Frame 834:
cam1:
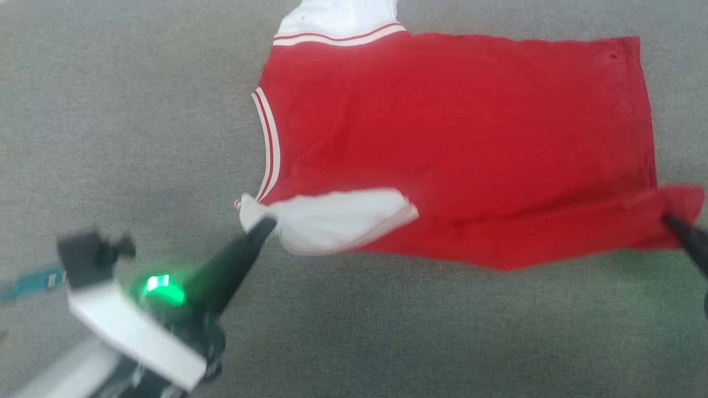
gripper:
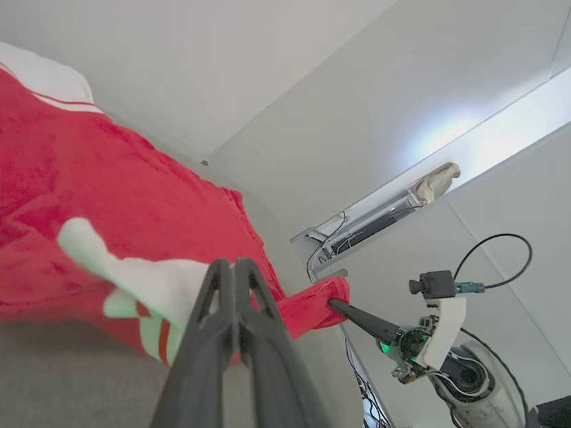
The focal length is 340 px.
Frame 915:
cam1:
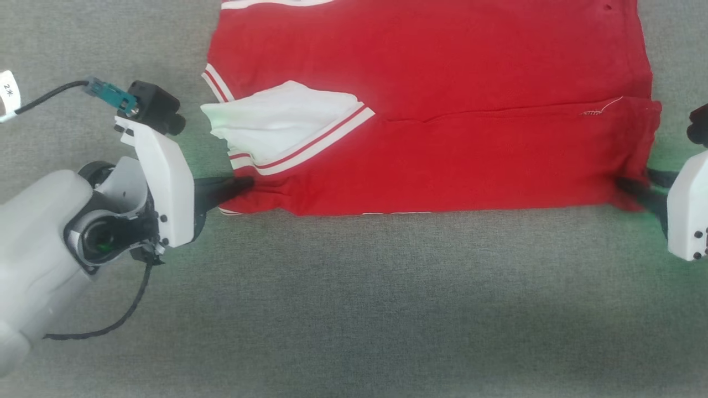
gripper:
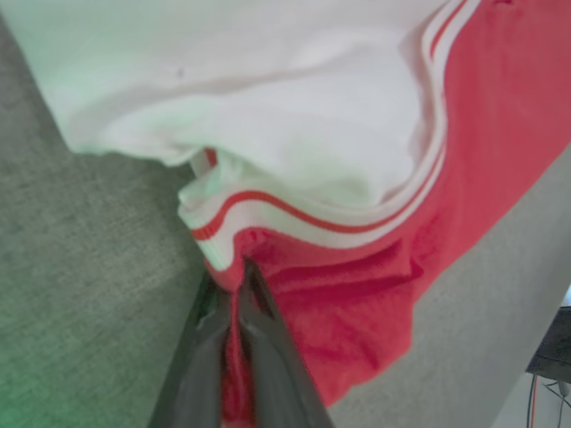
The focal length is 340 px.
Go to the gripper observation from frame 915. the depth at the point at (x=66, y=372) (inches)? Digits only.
3.1
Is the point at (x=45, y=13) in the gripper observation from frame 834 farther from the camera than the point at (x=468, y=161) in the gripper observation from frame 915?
yep
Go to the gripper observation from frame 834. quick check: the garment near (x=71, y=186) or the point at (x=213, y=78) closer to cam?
garment near (x=71, y=186)
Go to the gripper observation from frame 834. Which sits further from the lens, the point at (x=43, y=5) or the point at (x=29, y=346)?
point at (x=43, y=5)
